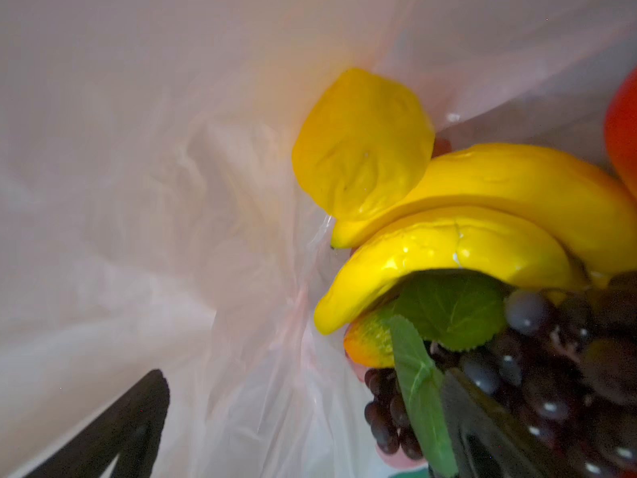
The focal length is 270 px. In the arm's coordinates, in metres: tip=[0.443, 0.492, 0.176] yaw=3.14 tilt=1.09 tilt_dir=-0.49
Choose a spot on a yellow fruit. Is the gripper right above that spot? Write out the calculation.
Yellow fruit: pixel (532, 182)
Spot straight below the gripper: (456, 327)
Error right in the image ≈ 0.025 m
Error up in the image ≈ 0.069 m
Image right, in the arm's axes = (cos(yaw), sin(yaw)) = (cos(3.14), sin(3.14)) = (-1.000, 0.002)
Image up, in the arm's axes = (-sin(yaw), cos(yaw)) = (-0.002, -1.000)
Move = error right × image right + error up × image up = 0.025 × (-1.000, 0.002) + 0.069 × (-0.002, -1.000) = (-0.025, -0.069) m
Goal = tip + move = (0.443, 0.492) + (-0.025, -0.069) = (0.418, 0.423) m
Length of the move = √((-0.025)² + (-0.069)²) = 0.073 m
Lined up (within 0.02 m)? 0.073 ≥ 0.02, so no
